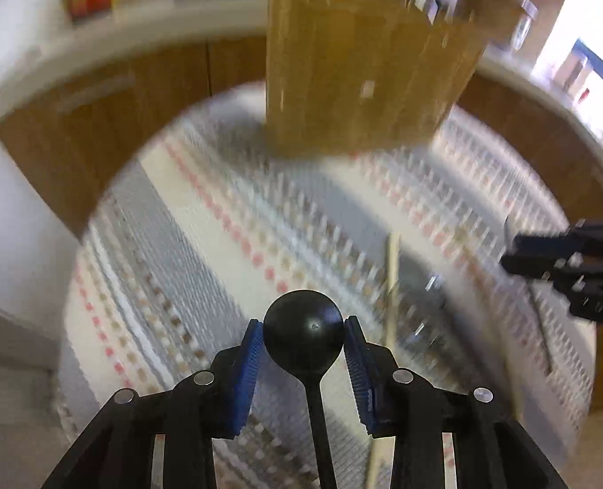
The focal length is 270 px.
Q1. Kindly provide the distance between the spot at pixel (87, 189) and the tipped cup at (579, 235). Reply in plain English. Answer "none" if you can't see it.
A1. none

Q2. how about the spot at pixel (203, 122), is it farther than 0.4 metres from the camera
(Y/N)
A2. N

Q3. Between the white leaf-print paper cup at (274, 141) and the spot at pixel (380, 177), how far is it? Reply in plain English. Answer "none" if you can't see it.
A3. none

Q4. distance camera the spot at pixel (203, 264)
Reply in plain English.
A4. The spot at pixel (203, 264) appears at a camera distance of 0.177 metres.

